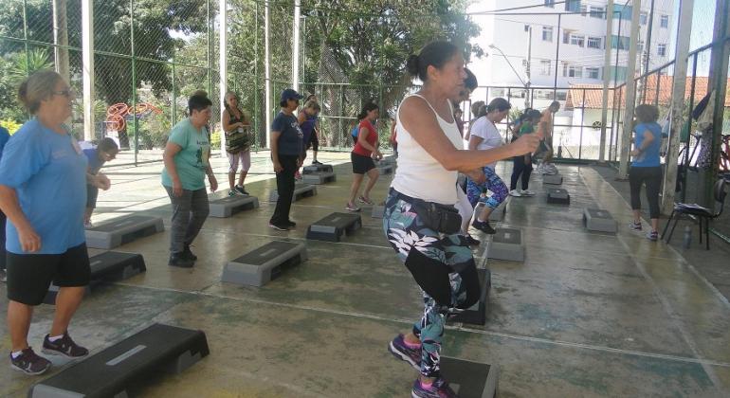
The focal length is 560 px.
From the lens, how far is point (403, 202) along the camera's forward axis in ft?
9.27

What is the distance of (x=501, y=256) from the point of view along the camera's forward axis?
629 cm

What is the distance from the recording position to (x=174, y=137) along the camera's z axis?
514 centimetres

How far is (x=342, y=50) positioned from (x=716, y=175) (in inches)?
742

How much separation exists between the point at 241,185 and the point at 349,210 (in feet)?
7.12

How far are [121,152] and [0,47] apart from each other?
596 centimetres

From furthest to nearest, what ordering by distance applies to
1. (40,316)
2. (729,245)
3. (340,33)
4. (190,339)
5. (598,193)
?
1. (340,33)
2. (598,193)
3. (729,245)
4. (40,316)
5. (190,339)

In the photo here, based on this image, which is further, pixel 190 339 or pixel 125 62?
pixel 125 62

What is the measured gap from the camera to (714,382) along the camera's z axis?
353cm

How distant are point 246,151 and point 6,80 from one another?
26.8 feet

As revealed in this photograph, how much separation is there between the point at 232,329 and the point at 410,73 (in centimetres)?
231

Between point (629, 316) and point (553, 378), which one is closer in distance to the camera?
point (553, 378)

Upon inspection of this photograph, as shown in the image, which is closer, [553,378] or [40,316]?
[553,378]

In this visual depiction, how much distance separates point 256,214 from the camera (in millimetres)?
8609

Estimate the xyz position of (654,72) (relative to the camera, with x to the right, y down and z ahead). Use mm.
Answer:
(6827, -2983, 13164)

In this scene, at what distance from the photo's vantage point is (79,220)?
326cm

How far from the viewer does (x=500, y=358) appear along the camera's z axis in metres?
3.78

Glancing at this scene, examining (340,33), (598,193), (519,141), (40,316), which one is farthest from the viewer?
(340,33)

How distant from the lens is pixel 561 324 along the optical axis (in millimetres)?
4457

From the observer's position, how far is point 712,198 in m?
8.39

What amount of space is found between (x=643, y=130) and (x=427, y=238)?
5681 millimetres

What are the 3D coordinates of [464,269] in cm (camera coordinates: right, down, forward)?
(50, 36, 284)

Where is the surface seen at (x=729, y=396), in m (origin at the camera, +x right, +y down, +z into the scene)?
(2.19, 1.19, 3.36)
